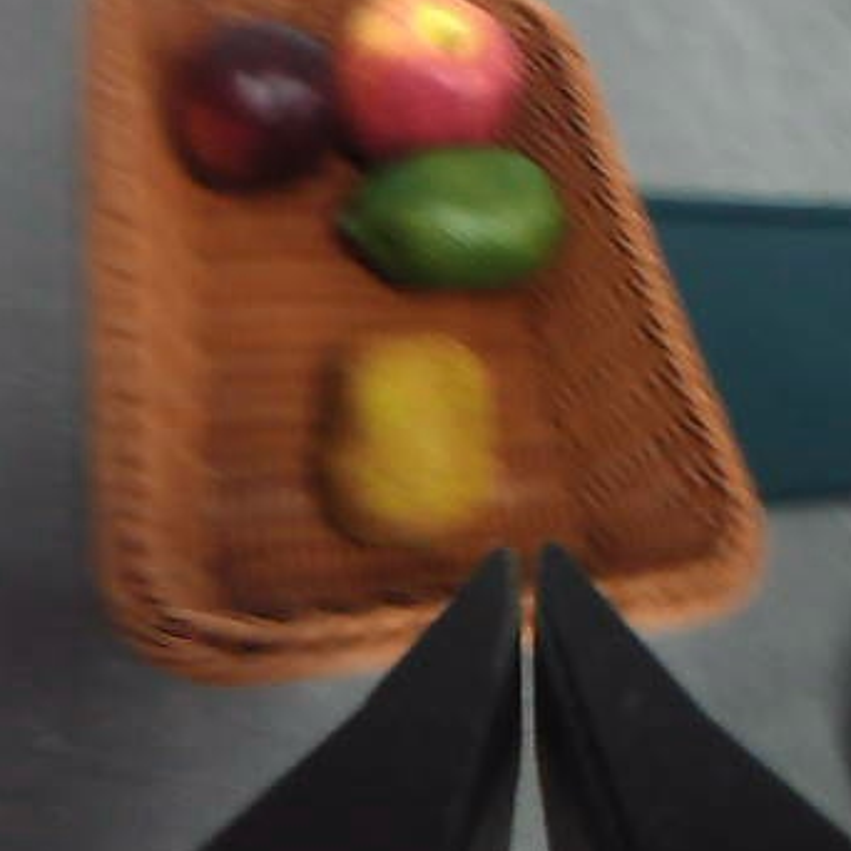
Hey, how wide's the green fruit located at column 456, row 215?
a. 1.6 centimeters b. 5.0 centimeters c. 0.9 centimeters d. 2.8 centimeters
b. 5.0 centimeters
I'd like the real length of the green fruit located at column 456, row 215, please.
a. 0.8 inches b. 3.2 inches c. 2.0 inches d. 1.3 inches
b. 3.2 inches
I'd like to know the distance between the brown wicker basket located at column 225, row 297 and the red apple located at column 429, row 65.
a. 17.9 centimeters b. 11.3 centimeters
b. 11.3 centimeters
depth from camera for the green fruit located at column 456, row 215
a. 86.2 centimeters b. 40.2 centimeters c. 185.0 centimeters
b. 40.2 centimeters
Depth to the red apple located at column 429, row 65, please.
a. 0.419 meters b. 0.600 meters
a. 0.419 meters
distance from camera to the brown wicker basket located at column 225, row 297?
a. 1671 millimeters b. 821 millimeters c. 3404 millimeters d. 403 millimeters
d. 403 millimeters
